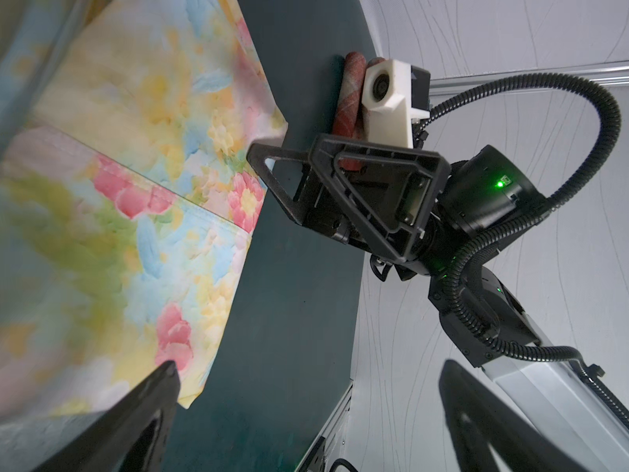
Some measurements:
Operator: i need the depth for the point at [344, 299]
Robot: 53.7 centimeters
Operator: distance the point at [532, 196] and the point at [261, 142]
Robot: 21.2 centimeters
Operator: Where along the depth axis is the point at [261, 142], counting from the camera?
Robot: 20.8 centimeters
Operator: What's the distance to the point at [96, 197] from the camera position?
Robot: 11.1 centimeters
